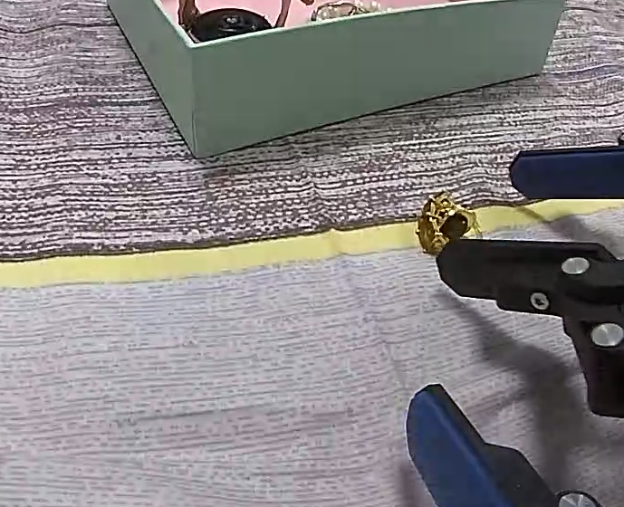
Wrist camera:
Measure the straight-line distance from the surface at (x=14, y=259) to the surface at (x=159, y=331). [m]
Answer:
0.054
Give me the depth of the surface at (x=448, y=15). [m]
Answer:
0.208
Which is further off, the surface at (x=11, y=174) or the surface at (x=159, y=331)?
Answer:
surface at (x=11, y=174)
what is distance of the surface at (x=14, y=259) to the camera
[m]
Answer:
0.154
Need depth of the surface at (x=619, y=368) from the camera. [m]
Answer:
0.096
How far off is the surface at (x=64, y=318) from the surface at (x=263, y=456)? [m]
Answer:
0.067
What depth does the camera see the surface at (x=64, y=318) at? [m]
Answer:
0.144
